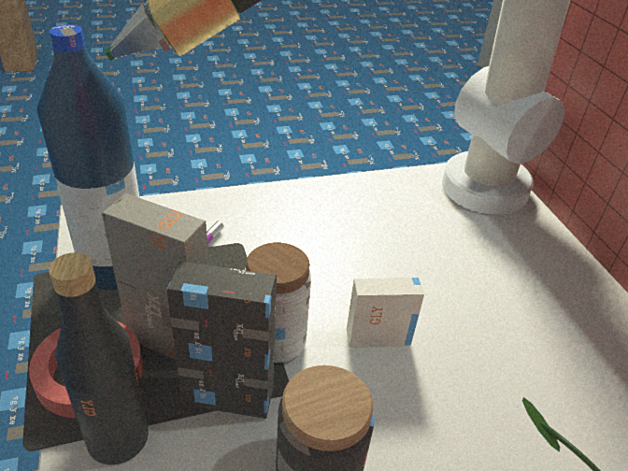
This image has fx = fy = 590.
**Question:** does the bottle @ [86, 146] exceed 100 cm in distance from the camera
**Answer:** no

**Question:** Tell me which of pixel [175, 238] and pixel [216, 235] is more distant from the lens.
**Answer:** pixel [216, 235]

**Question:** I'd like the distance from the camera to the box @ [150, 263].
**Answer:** about 56.2 cm

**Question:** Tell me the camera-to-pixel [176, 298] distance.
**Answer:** about 50.1 cm

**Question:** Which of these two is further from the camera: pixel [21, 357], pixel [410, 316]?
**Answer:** pixel [21, 357]

